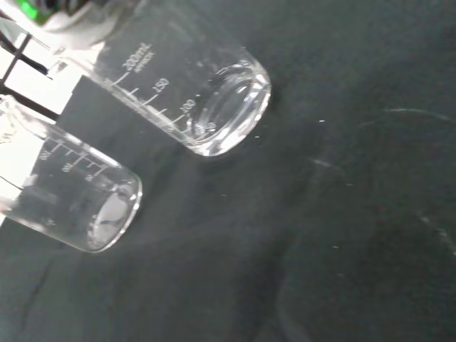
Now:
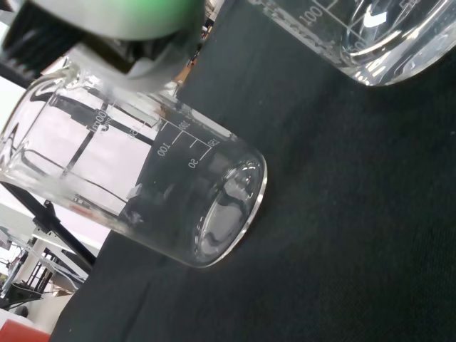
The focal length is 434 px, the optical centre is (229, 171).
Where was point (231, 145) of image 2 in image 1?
[117, 170]
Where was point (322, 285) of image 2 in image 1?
[160, 267]
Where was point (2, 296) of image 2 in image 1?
out of view
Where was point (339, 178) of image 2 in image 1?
[177, 207]
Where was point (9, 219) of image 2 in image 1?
out of view
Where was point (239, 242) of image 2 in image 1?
[119, 237]
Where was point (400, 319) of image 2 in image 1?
[187, 284]
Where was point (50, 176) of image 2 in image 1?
out of view
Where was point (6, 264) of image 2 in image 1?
out of view
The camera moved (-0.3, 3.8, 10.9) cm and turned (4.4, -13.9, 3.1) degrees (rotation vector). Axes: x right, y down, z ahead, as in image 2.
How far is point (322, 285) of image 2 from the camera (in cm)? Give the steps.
Same point in image 1: (160, 267)
Lens distortion: small
With the camera's turn undone = (160, 267) rotated by (-4.4, 13.9, -3.1) degrees = (272, 303)
Shift in x = 272 - 322 = -50 px
Pixels from centre = 272 - 229 = 43 px
Depth = (focal length * move right - pixels from centre * move ahead) / shift = (434 * (-0.3) - 43 * 10.9) / (-50) = (-130.2 - 468.7) / (-50) = -598.9 / (-50) = 12.0 cm
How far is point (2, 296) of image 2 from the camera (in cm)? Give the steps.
Same point in image 1: out of view, so can't triangulate
Estimated depth ~ 245.5 cm
